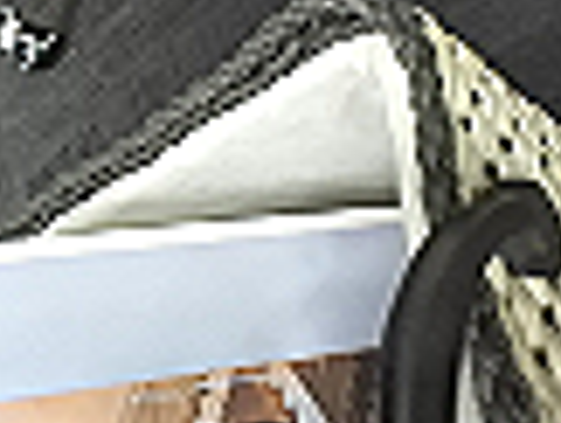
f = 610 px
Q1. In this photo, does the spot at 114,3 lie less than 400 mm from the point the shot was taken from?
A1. nope

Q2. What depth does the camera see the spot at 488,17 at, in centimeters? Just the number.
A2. 52.3

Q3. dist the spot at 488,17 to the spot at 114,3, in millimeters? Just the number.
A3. 582

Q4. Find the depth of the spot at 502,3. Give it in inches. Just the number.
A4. 20.2

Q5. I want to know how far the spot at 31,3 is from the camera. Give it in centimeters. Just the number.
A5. 105.0

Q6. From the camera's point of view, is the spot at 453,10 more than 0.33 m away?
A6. yep

